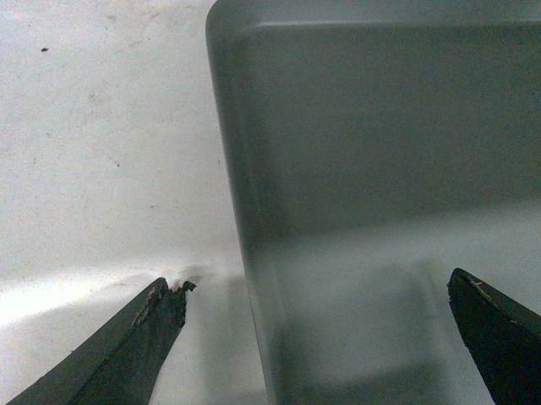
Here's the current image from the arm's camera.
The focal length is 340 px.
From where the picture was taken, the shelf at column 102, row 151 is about 0.13 metres away.
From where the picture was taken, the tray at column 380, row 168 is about 0.14 metres away.
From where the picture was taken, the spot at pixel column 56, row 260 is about 0.11 metres away.
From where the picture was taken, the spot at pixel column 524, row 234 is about 0.13 metres away.
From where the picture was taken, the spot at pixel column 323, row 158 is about 0.14 metres away.
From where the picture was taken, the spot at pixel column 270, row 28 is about 0.17 metres away.
